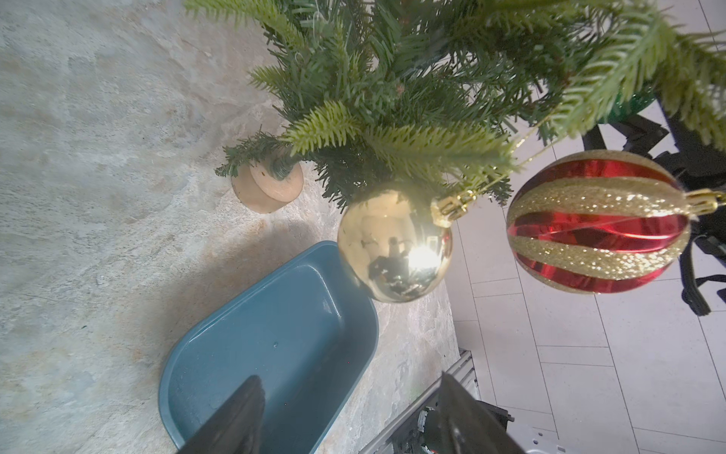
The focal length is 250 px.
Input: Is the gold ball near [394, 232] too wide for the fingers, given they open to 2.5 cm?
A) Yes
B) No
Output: A
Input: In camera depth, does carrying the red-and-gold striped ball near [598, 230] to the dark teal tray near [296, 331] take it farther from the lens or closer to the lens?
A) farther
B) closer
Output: A
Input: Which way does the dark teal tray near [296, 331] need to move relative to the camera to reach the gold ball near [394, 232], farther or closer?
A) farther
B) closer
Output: B
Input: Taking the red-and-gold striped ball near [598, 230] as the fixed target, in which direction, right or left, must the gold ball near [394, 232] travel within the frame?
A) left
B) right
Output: B
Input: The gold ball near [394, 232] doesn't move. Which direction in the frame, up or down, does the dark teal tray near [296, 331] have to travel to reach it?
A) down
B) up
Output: B
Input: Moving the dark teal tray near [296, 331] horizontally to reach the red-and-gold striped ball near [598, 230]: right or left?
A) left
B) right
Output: B
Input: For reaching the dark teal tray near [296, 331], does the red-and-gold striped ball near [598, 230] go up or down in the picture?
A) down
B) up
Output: A
